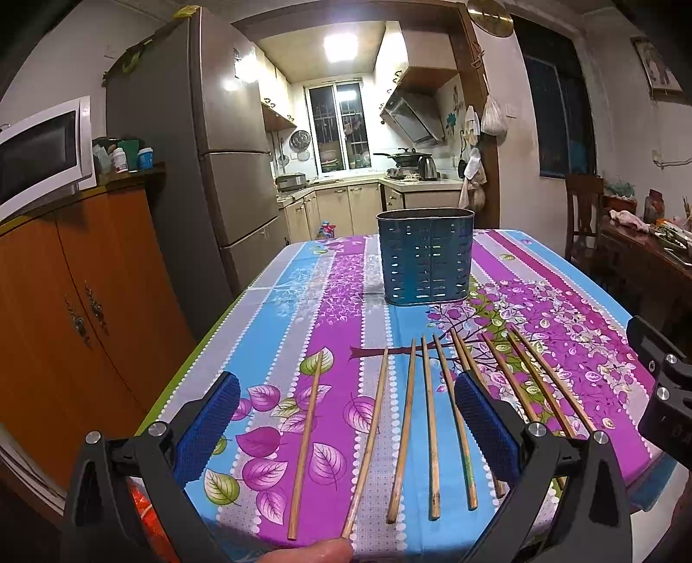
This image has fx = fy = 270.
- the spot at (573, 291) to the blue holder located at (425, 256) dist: 13 inches.
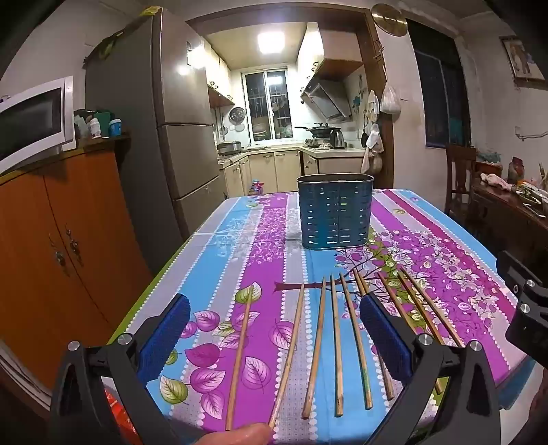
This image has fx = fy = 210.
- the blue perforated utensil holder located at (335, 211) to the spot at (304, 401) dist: 13 inches.
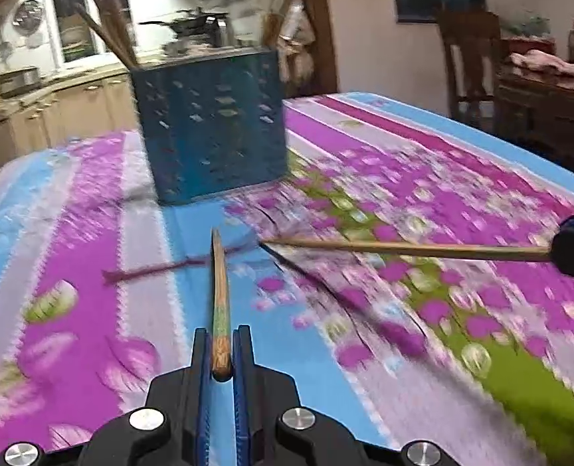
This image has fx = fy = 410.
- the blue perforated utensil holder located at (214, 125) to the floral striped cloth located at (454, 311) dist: 11 inches.
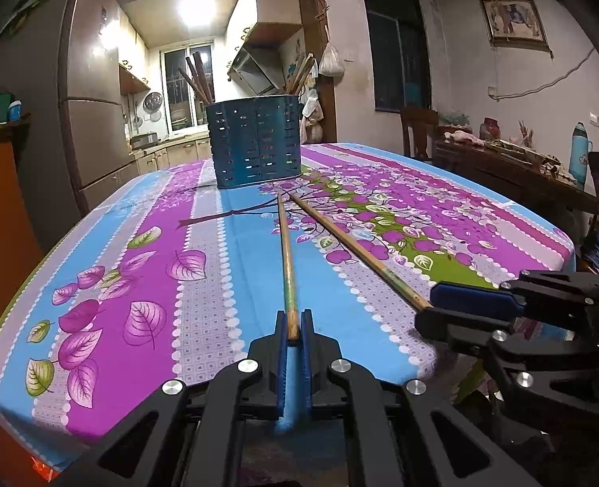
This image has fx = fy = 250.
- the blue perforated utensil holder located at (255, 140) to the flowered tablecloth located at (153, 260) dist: 10 inches.
